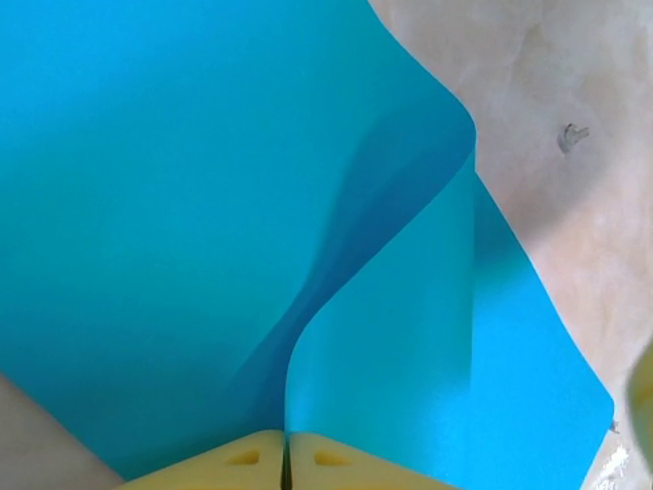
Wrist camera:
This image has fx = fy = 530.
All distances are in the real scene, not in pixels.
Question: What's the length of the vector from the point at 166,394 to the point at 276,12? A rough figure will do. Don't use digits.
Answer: Three inches.

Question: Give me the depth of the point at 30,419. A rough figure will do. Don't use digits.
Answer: Three inches.

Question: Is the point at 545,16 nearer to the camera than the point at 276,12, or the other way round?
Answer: The point at 276,12.

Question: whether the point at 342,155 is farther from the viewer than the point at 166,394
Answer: Yes.

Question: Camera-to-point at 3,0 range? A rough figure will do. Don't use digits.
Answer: Three inches.

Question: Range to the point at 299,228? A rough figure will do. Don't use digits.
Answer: Four inches.

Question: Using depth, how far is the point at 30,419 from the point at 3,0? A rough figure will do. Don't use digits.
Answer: Two inches.

